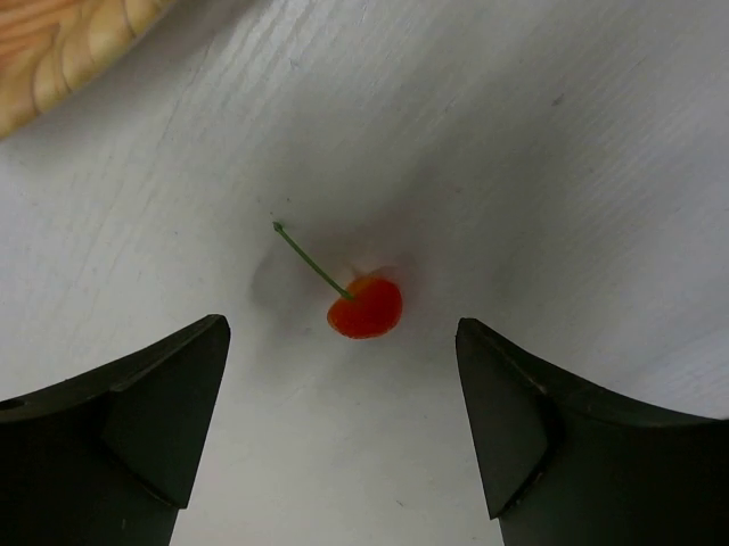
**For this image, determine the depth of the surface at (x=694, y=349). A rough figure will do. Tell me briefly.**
About 16 cm.

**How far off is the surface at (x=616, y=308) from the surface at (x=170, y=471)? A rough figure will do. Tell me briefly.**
It's about 15 cm.

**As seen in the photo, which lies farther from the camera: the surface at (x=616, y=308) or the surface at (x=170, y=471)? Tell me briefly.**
Farther: the surface at (x=616, y=308)

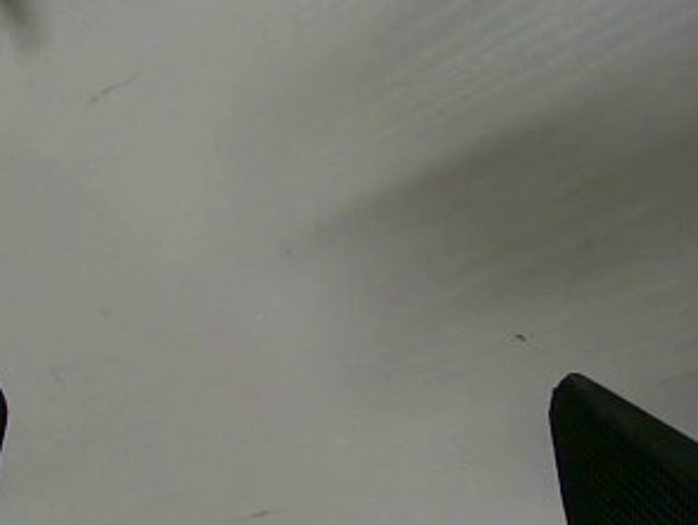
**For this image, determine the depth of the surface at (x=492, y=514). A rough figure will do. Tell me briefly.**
About 26 cm.

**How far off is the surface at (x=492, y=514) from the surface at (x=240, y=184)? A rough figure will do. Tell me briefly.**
It's about 11 cm.

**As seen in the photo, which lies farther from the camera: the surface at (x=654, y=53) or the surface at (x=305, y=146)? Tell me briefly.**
Farther: the surface at (x=305, y=146)

